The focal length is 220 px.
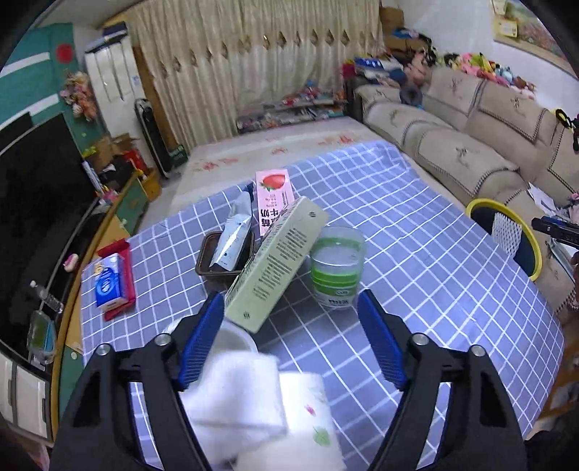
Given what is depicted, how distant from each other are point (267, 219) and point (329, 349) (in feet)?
0.523

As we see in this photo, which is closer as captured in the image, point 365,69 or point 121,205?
point 121,205

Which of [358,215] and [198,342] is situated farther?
[358,215]

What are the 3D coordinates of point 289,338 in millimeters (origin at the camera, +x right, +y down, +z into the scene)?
(2, 97, 202)

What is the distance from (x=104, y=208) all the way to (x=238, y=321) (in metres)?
1.672

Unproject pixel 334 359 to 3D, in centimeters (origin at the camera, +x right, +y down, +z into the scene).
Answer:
(4.4, 11.1, 18.2)

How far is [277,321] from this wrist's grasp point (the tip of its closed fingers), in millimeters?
100

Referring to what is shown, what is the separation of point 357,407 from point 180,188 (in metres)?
1.774

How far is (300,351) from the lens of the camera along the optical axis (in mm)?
192

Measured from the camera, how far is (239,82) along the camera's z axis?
2085mm

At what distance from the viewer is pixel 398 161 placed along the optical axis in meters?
0.393

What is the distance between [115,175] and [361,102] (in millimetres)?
2333

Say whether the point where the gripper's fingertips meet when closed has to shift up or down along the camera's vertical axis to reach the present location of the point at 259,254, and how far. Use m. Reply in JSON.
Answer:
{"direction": "up", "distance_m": 0.022}

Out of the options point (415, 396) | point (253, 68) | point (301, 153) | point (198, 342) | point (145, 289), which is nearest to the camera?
point (415, 396)

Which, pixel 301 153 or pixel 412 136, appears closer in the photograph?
pixel 412 136

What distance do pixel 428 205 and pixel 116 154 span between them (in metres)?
2.157

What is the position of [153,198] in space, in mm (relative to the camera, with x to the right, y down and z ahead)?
(-1266, -380, 1807)

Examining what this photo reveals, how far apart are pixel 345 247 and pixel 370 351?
0.102 meters

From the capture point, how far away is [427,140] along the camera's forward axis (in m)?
1.145

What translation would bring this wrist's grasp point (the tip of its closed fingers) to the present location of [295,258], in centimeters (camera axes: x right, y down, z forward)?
(0.7, -1.9, 4.6)

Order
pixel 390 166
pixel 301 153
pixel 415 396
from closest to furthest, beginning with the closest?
pixel 415 396 < pixel 390 166 < pixel 301 153

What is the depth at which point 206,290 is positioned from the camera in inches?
9.90

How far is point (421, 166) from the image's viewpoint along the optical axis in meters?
1.303

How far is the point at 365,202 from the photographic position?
1.064ft

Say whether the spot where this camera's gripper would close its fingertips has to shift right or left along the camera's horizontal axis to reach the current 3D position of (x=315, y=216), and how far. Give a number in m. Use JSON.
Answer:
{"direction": "right", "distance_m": 0.024}

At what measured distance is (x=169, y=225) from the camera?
12.44 inches

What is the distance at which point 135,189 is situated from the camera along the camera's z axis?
60.67 inches
